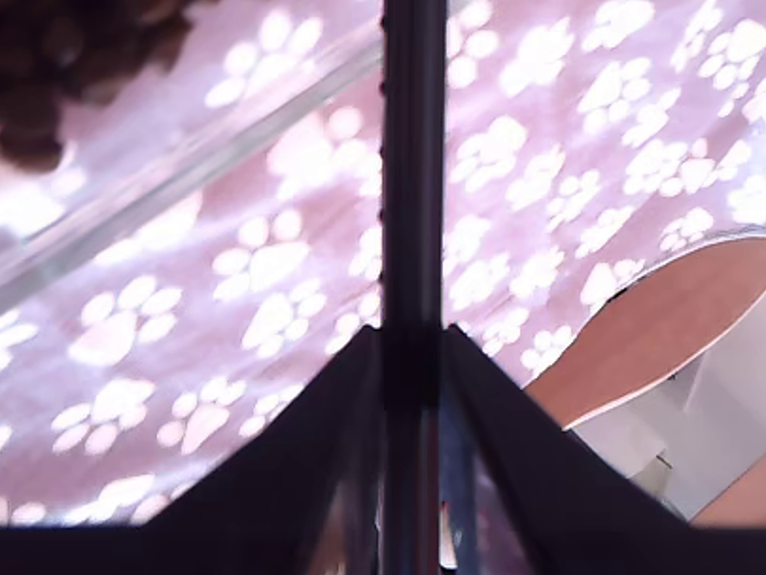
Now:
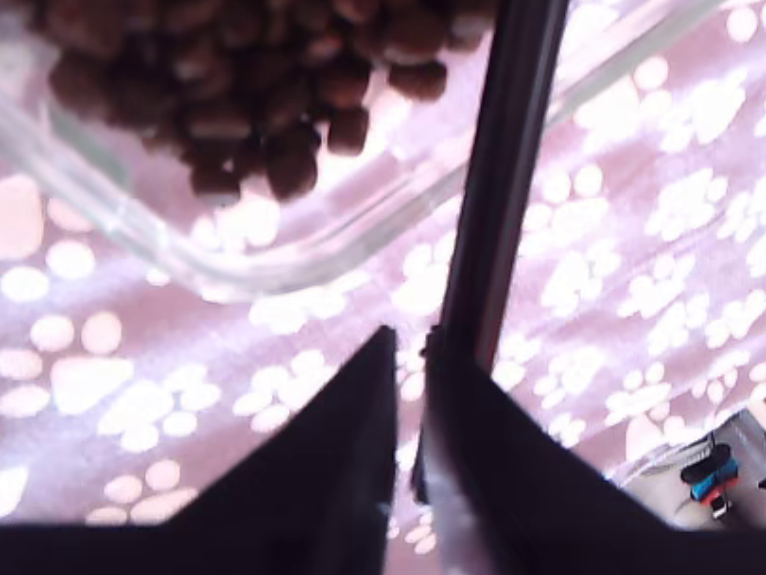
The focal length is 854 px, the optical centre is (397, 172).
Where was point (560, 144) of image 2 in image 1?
[252, 190]
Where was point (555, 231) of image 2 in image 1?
[252, 275]
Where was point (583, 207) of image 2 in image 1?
[282, 250]
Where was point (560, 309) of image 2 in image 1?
[264, 350]
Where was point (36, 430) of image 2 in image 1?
out of view
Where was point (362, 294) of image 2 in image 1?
[31, 346]
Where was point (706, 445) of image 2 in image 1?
hidden
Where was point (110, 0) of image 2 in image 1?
out of view
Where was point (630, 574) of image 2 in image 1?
on the gripper
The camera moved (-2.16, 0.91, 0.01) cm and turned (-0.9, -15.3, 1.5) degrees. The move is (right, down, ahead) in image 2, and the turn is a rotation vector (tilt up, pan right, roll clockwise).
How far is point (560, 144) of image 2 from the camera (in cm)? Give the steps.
Same point in image 1: (252, 190)
Lens distortion: small
Corrected for the turn = (252, 190) rotated by (0.9, 15.3, -1.5) degrees = (482, 177)
Shift in x = 482 - 560 = -78 px
Pixels from centre = 482 - 397 = 85 px
Depth = (focal length * move right - pixels from centre * move ahead) / shift = (854 * (-2.16) - 85 * 0.01) / (-78) = (-1844.64 - 0.85) / (-78) = -1845.49 / (-78) = 23.7 cm
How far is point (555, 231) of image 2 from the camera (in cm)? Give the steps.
Same point in image 1: (252, 275)
Lens distortion: small
Corrected for the turn = (252, 275) rotated by (0.9, 15.3, -1.5) degrees = (484, 261)
Shift in x = 484 - 555 = -71 px
Pixels from centre = 484 - 397 = 87 px
Depth = (focal length * move right - pixels from centre * move ahead) / shift = (854 * (-2.16) - 87 * 0.01) / (-71) = (-1844.64 - 0.87) / (-71) = -1845.51 / (-71) = 26.0 cm
